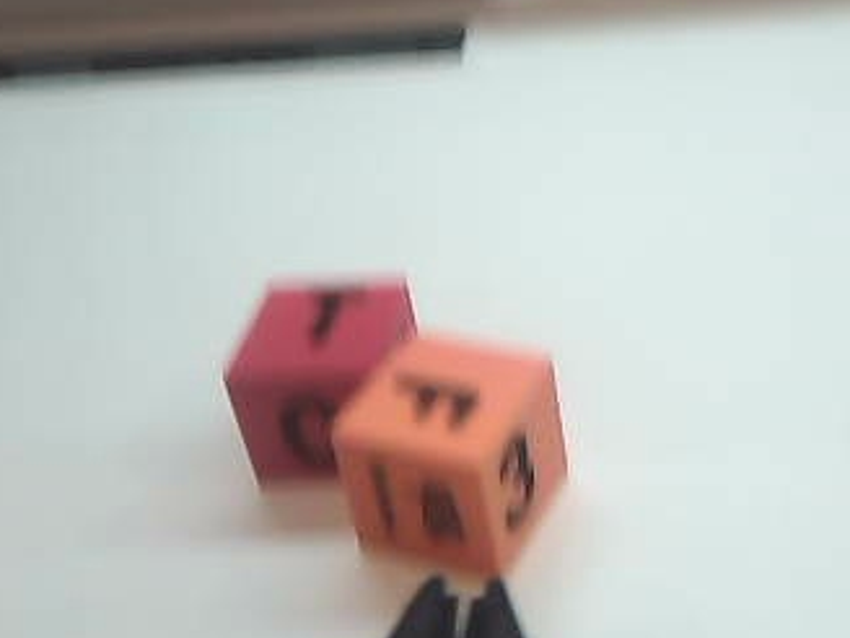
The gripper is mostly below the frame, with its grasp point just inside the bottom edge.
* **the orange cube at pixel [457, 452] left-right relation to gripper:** left
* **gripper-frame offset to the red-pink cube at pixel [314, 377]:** left by 3.1 in, down by 6.7 in, forward by 8.7 in
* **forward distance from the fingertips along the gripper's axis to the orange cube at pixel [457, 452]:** 7.1 in
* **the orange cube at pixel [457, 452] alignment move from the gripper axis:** left by 1.1 in, down by 6.4 in
